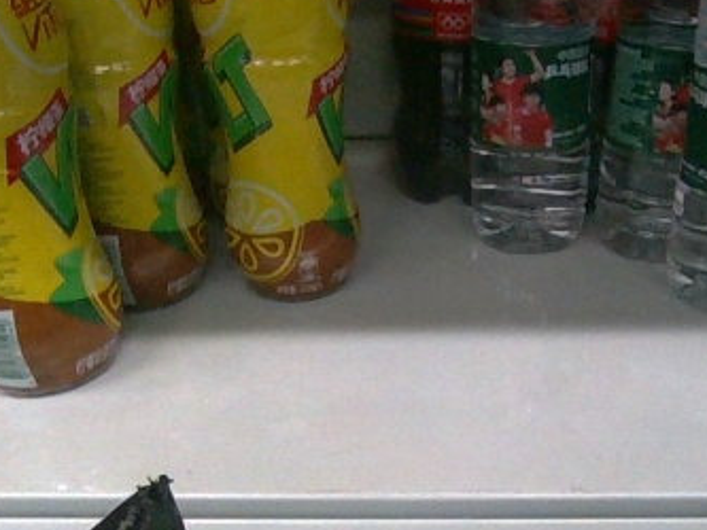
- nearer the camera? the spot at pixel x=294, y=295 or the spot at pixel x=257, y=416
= spot at pixel x=257, y=416
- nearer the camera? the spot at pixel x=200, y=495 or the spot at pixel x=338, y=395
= spot at pixel x=200, y=495
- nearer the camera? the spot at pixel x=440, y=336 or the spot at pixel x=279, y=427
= spot at pixel x=279, y=427
